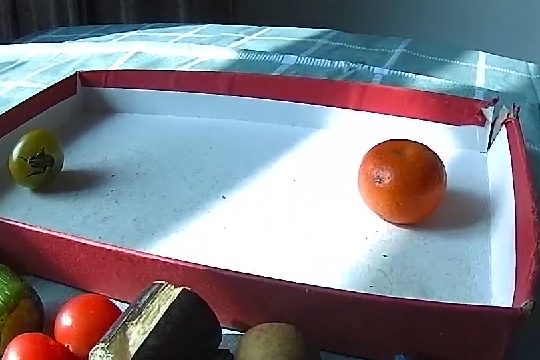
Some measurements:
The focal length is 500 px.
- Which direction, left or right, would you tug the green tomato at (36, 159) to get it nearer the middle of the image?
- right
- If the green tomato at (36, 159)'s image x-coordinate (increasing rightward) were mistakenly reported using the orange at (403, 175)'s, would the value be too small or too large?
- too large
